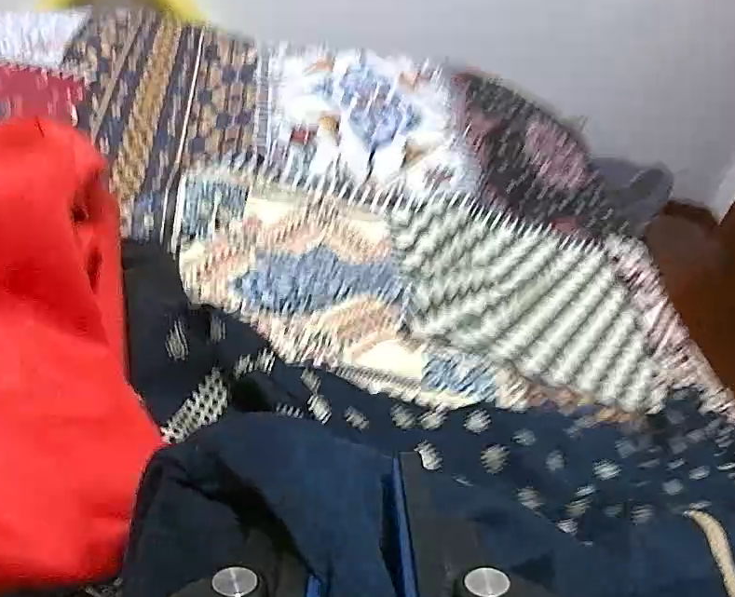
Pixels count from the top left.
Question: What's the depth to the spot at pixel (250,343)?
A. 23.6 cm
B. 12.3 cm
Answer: A. 23.6 cm

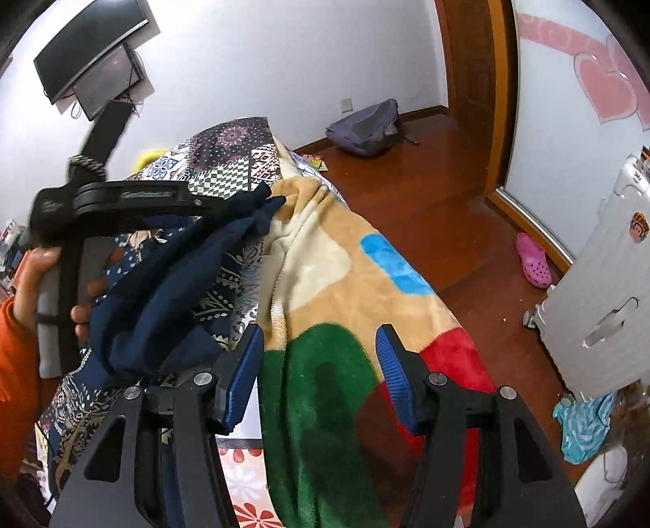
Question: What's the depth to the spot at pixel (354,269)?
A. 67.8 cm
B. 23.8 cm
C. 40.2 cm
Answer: B. 23.8 cm

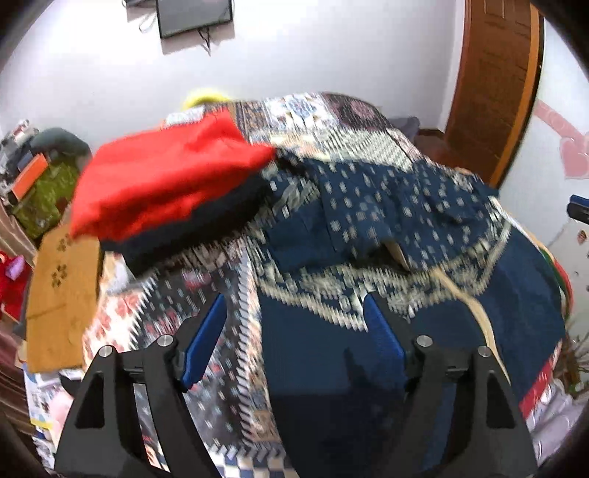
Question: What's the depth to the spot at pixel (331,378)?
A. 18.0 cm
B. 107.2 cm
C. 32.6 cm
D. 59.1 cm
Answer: A. 18.0 cm

